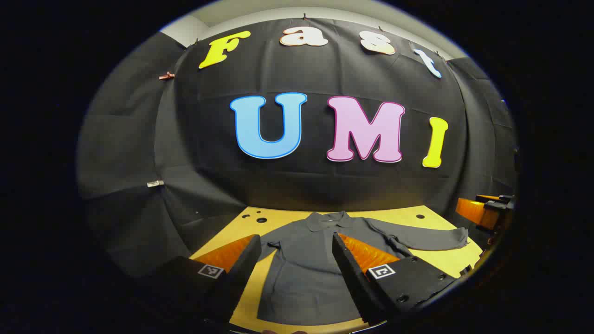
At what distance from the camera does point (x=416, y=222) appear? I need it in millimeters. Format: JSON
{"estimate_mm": 512}

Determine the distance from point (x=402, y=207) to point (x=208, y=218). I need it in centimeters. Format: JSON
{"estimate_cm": 113.5}

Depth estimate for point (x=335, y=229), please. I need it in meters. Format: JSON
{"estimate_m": 0.551}

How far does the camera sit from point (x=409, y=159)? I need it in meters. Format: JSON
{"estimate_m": 0.568}

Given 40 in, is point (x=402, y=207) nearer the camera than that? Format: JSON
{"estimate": true}

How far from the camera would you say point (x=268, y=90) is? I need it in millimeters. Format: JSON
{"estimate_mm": 539}

